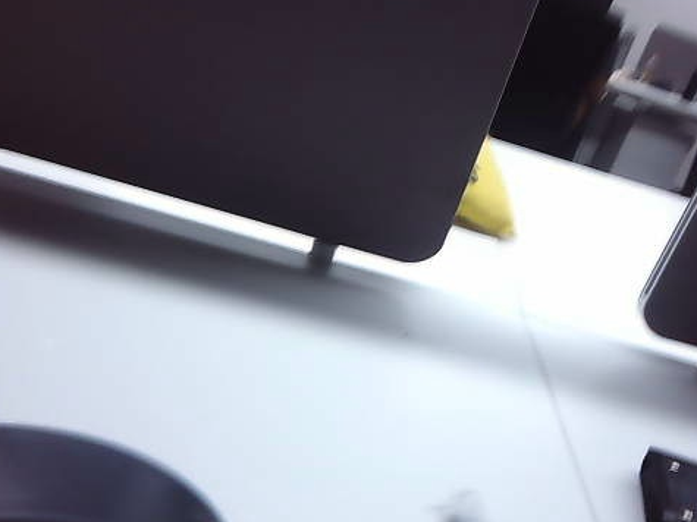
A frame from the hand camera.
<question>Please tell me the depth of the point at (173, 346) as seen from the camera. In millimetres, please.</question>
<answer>448 millimetres</answer>
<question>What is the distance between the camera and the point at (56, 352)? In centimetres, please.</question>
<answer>41.4 centimetres</answer>
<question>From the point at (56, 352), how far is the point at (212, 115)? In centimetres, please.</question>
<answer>22.8 centimetres</answer>
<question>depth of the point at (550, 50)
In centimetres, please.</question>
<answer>271.4 centimetres</answer>
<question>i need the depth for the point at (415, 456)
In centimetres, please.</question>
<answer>41.2 centimetres</answer>
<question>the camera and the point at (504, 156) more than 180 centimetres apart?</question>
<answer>no</answer>
